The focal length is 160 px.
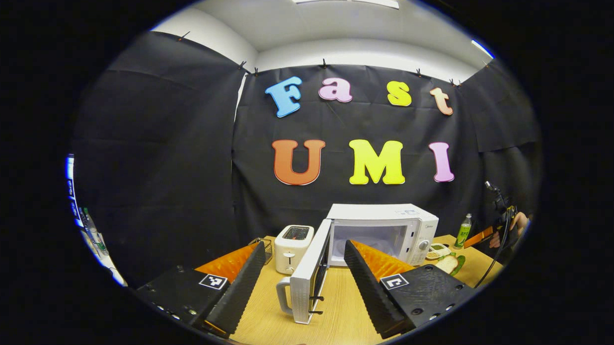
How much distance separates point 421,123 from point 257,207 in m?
1.286

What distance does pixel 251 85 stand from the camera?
100.4cm

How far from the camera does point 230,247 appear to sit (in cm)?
86.3

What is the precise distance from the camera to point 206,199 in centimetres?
76.7

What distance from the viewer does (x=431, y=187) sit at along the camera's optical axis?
2.616 ft

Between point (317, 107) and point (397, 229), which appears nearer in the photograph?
point (397, 229)

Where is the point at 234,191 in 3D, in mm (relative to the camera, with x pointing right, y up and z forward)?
(-474, -141, 952)

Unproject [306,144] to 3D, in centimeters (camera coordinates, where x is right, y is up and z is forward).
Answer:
(-0.5, 19.7, 95.6)

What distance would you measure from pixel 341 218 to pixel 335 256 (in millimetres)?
221

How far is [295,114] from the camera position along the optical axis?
3.224ft

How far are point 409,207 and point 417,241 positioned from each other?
21.0 cm

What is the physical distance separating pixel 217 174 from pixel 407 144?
120.6cm

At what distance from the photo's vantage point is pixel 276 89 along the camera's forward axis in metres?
1.000

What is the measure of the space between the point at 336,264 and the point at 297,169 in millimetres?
632

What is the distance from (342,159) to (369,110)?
16.89 inches

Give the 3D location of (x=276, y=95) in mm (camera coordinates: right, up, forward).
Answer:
(-219, 624, 998)

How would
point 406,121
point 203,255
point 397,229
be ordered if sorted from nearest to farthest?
point 397,229, point 203,255, point 406,121

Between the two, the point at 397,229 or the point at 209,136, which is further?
the point at 209,136

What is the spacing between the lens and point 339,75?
964 mm

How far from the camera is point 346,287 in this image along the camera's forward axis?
377 mm

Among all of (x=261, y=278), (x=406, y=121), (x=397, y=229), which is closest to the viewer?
(x=261, y=278)

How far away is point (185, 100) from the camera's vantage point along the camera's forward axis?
59.9 cm

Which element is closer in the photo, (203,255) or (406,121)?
(203,255)
